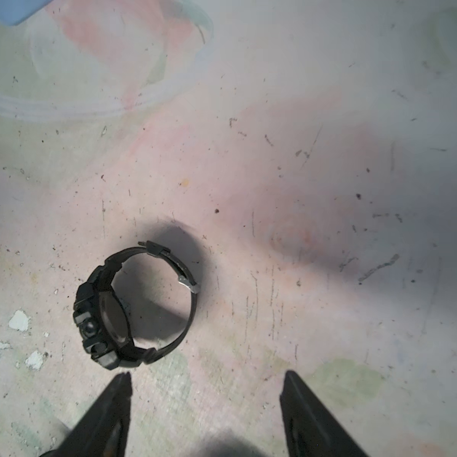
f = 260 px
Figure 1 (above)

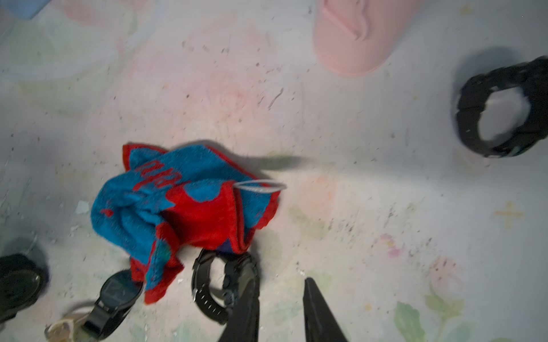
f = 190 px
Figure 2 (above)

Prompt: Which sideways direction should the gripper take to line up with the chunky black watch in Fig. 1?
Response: left

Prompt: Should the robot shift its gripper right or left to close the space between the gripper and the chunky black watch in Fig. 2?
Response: right

